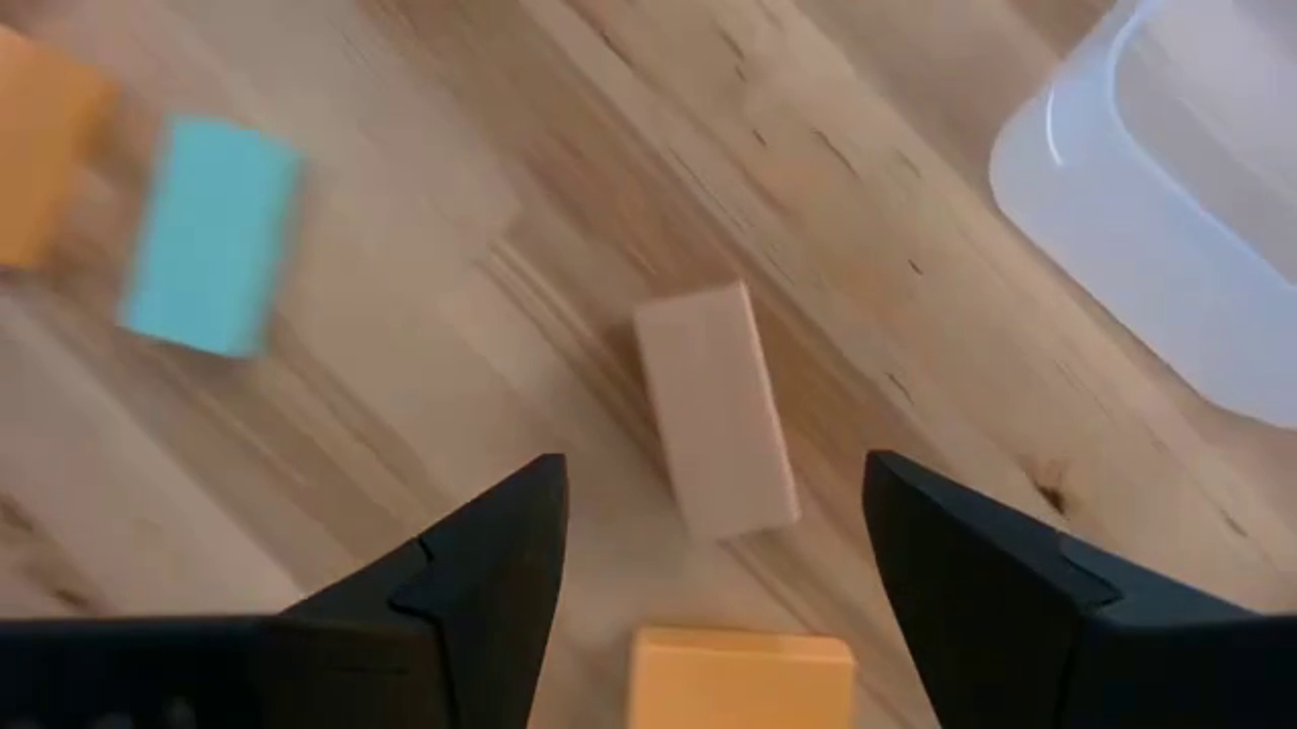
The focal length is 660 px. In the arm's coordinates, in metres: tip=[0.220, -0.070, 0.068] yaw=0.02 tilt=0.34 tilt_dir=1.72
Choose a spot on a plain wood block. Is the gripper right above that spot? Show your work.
Plain wood block: pixel (714, 412)
Spot straight below the gripper: (712, 432)
Offset right in the picture ≈ 0.000 m
Offset up in the picture ≈ 0.005 m
Picture right, in the arm's axes = (cos(yaw), sin(yaw)) = (cos(0.02), sin(0.02)) = (1.000, 0.020)
Picture up, in the arm's axes = (-sin(yaw), cos(yaw)) = (-0.020, 1.000)
Move = offset right * picture right + offset up * picture up = 0.000 * (1.000, 0.020) + 0.005 * (-0.020, 1.000) = (0.000, 0.005) m
New position = tip + move = (0.220, -0.070) + (0.000, 0.005) = (0.220, -0.065) m
Distance to move = sqrt(0.000^2 + 0.005^2) = 0.005 m
Lined up (within 0.02 m)? 0.005 < 0.02, so yes
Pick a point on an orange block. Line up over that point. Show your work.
Orange block: pixel (744, 681)
Spot straight below the gripper: (712, 432)
Offset right in the picture ≈ 0.010 m
Offset up in the picture ≈ -0.072 m
Picture right, in the arm's axes = (cos(yaw), sin(yaw)) = (cos(0.02), sin(0.02)) = (1.000, 0.020)
Picture up, in the arm's axes = (-sin(yaw), cos(yaw)) = (-0.020, 1.000)
Move = offset right * picture right + offset up * picture up = 0.010 * (1.000, 0.020) + (-0.072) * (-0.020, 1.000) = (0.011, -0.072) m
New position = tip + move = (0.220, -0.070) + (0.011, -0.072) = (0.231, -0.142) m
Distance to move = sqrt(0.011^2 + (-0.072)^2) = 0.073 m
Lined up before the move (within 0.02 m)? 0.073 >= 0.02, so no
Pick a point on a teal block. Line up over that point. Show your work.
Teal block: pixel (209, 235)
Spot straight below the gripper: (712, 432)
Offset right in the picture ≈ -0.138 m
Offset up in the picture ≈ 0.053 m
Picture right, in the arm's axes = (cos(yaw), sin(yaw)) = (cos(0.02), sin(0.02)) = (1.000, 0.020)
Picture up, in the arm's axes = (-sin(yaw), cos(yaw)) = (-0.020, 1.000)
Move = offset right * picture right + offset up * picture up = -0.138 * (1.000, 0.020) + 0.053 * (-0.020, 1.000) = (-0.139, 0.050) m
New position = tip + move = (0.220, -0.070) + (-0.139, 0.050) = (0.081, -0.020) m
Distance to move = sqrt((-0.139)^2 + 0.050^2) = 0.148 m
Lined up before the move (within 0.02 m)? 0.148 >= 0.02, so no
